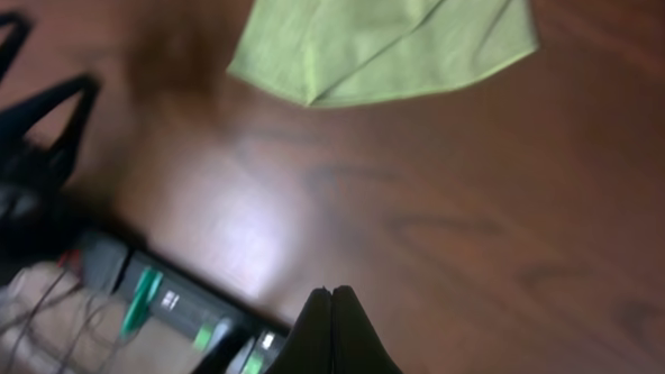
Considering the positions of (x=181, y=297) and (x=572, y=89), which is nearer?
(x=572, y=89)

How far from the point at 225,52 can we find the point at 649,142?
0.418 meters

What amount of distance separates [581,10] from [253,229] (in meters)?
0.382

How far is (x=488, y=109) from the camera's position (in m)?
0.349

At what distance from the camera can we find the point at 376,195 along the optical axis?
0.375 metres

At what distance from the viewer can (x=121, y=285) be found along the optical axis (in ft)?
1.369

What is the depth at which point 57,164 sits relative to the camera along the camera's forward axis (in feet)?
0.865

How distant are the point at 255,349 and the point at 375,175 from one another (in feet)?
0.754

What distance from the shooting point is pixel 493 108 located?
348 millimetres

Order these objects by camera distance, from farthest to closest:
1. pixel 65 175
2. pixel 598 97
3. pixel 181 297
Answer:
1. pixel 181 297
2. pixel 598 97
3. pixel 65 175

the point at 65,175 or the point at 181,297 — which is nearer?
the point at 65,175

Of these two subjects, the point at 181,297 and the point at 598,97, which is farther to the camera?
the point at 181,297

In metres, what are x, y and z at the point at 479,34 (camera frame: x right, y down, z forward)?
(0.139, -0.145, 0.343)

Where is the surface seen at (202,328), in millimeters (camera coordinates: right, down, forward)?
(-144, 157, 404)

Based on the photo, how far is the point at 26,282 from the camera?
468mm

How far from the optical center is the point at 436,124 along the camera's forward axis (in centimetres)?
35.8

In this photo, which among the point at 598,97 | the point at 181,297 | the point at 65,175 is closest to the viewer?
the point at 65,175

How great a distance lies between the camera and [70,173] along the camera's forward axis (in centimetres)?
27.3

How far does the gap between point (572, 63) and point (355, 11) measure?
0.206m

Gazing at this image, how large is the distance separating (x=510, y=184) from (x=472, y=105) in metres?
0.085

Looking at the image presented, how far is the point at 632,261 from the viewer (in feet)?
1.117

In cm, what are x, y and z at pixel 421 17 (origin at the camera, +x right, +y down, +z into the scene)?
(8.6, -16.3, 34.7)

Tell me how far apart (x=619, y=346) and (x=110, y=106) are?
0.590m
